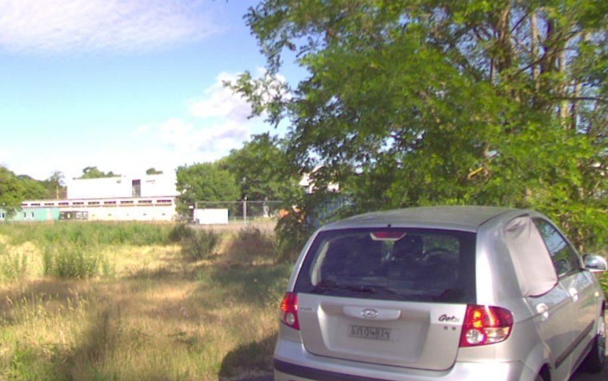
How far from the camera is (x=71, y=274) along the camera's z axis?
43.1 ft

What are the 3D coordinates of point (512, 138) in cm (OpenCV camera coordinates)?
(225, -55, 769)

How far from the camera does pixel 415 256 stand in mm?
5274

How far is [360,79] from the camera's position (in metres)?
7.71

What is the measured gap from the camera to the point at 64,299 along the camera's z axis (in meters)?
10.7

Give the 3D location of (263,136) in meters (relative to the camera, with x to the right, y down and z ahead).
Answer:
(-0.65, -0.82, 10.36)

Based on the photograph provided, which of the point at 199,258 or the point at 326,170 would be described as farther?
the point at 199,258

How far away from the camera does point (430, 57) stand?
810 centimetres

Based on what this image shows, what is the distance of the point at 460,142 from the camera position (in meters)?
7.88

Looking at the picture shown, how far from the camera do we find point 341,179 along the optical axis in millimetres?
9002

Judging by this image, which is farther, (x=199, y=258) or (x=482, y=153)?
(x=199, y=258)

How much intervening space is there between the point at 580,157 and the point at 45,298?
829cm

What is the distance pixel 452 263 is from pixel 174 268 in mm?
12316

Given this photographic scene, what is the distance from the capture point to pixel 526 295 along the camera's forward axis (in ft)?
13.1

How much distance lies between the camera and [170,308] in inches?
375

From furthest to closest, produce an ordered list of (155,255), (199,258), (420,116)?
(155,255), (199,258), (420,116)

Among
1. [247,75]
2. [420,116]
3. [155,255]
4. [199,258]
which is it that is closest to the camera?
[420,116]

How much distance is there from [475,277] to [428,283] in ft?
1.61

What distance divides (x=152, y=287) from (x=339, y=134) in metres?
4.87

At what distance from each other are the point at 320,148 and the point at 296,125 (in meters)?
1.85

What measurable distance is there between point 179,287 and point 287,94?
3.85 metres

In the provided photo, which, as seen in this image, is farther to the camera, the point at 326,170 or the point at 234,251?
the point at 234,251

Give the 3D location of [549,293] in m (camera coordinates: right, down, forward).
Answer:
(1.39, 0.57, 4.05)
